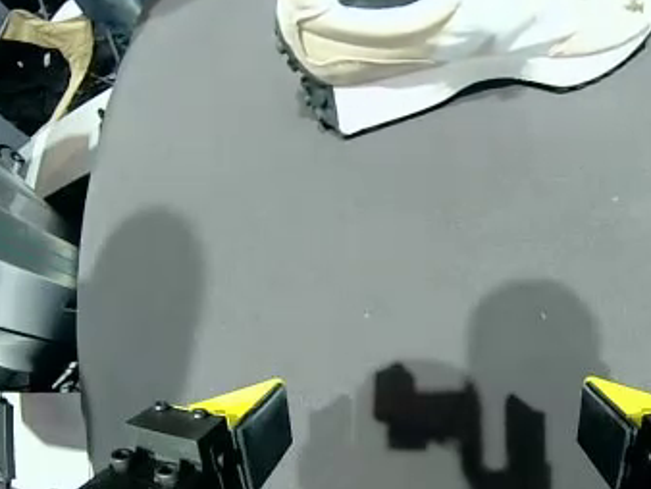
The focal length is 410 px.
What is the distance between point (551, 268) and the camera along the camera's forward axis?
0.202 metres

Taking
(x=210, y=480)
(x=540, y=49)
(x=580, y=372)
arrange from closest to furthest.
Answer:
(x=210, y=480) < (x=580, y=372) < (x=540, y=49)

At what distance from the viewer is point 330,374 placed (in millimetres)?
226

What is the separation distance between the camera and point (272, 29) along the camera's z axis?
13.27 inches

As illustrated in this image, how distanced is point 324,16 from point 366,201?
114 mm

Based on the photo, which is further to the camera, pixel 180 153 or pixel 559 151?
pixel 180 153

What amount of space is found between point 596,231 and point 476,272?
0.253 feet

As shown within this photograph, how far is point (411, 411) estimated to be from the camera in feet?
0.672

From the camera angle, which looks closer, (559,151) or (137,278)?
(559,151)

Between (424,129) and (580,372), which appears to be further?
(424,129)

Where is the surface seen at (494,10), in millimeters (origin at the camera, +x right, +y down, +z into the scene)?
(86, -132, 186)

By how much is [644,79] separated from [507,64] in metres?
0.115

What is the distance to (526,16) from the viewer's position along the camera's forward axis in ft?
0.623

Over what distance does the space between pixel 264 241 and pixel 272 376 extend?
0.279 feet

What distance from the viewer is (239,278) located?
10.37 inches

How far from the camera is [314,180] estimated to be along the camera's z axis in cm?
26.8

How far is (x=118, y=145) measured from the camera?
0.354 metres

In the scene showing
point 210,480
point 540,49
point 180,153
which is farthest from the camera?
point 180,153

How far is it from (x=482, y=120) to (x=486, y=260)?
96 mm

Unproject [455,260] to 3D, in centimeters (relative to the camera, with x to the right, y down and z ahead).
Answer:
(7.3, 0.9, 22.2)

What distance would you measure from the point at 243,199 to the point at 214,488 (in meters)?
0.228

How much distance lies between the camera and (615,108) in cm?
21.6

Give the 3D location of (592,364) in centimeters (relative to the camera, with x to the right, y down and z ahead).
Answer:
(14.0, 6.7, 17.9)
